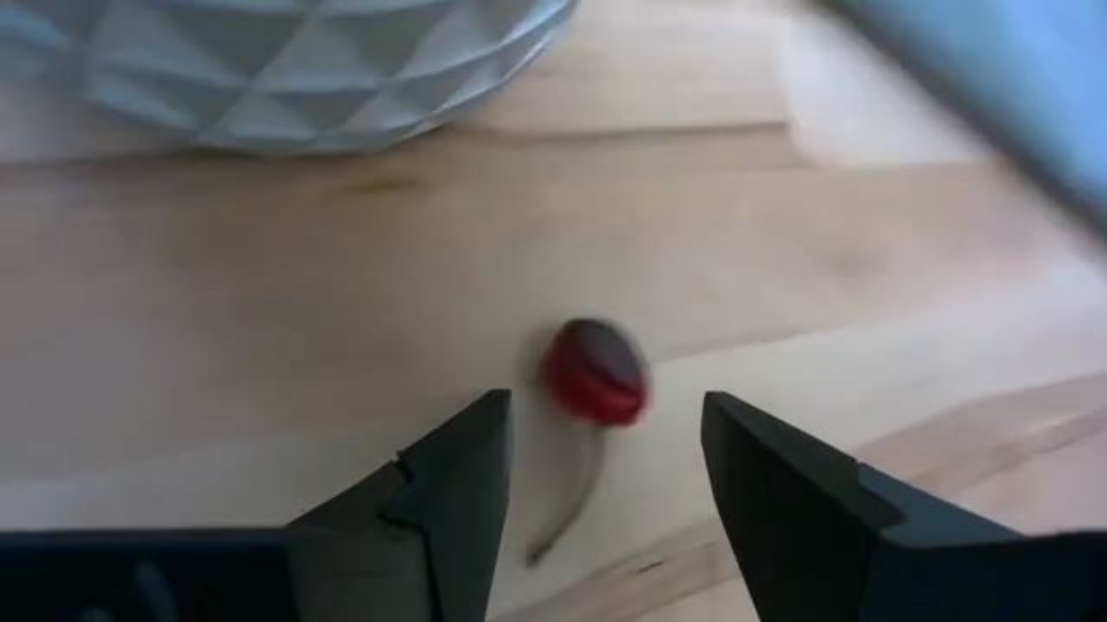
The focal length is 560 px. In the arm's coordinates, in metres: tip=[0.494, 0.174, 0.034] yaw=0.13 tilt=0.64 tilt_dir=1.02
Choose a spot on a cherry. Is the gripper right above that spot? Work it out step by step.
Cherry: pixel (599, 372)
Spot straight below the gripper: (606, 413)
Gap right in the image ≈ -0.002 m
Gap up in the image ≈ 0.007 m
Image right, in the arm's axes = (cos(yaw), sin(yaw)) = (cos(0.13), sin(0.13)) = (0.992, 0.130)
Image up, in the arm's axes = (-sin(yaw), cos(yaw)) = (-0.130, 0.992)
Move = gap right × image right + gap up × image up = -0.002 × (0.992, 0.130) + 0.007 × (-0.130, 0.992) = (-0.003, 0.007) m
Goal = tip + move = (0.494, 0.174) + (-0.003, 0.007) = (0.491, 0.181) m
Distance to move = √((-0.003)² + 0.007²) = 0.008 m
Lined up (within 0.02 m)? 0.008 < 0.02, so yes
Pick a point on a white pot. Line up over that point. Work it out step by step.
White pot: pixel (293, 69)
Spot straight below the gripper: (606, 413)
Gap right in the image ≈ -0.059 m
Gap up in the image ≈ 0.044 m
Image right, in the arm's axes = (cos(yaw), sin(yaw)) = (cos(0.13), sin(0.13)) = (0.992, 0.130)
Image up, in the arm's axes = (-sin(yaw), cos(yaw)) = (-0.130, 0.992)
Move = gap right × image right + gap up × image up = -0.059 × (0.992, 0.130) + 0.044 × (-0.130, 0.992) = (-0.064, 0.036) m
Goal = tip + move = (0.494, 0.174) + (-0.064, 0.036) = (0.430, 0.210) m
Distance to move = √((-0.064)² + 0.036²) = 0.073 m
Lined up already (within 0.02 m)? 0.073 ≥ 0.02, so no
